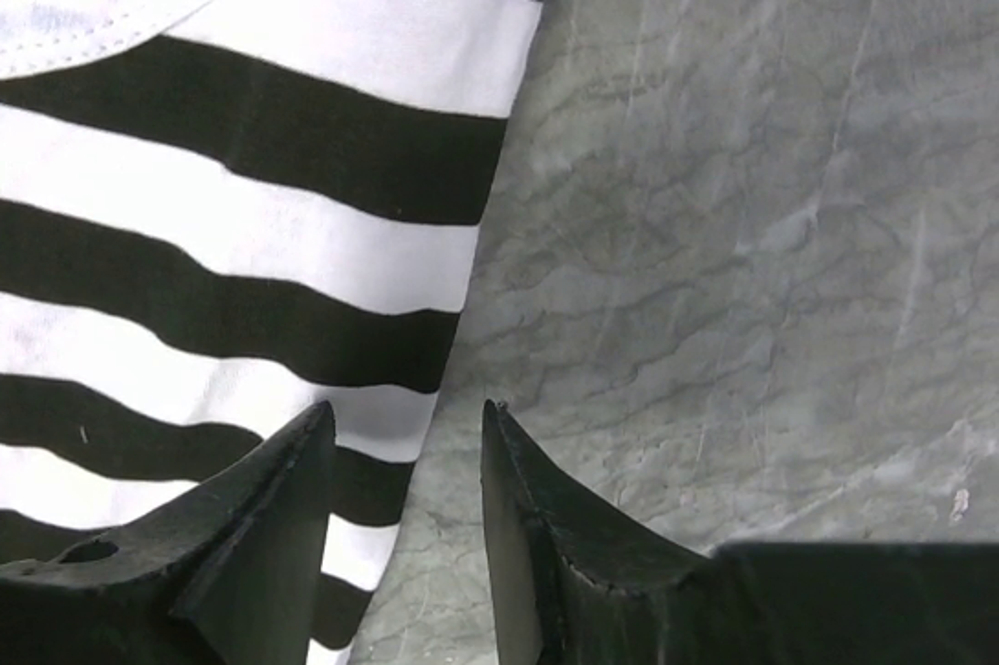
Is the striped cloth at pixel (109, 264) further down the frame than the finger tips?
no
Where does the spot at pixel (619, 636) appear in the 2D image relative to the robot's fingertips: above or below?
below
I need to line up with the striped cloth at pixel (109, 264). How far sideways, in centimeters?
left: 5.8
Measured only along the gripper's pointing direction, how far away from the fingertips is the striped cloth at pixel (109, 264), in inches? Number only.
0.7
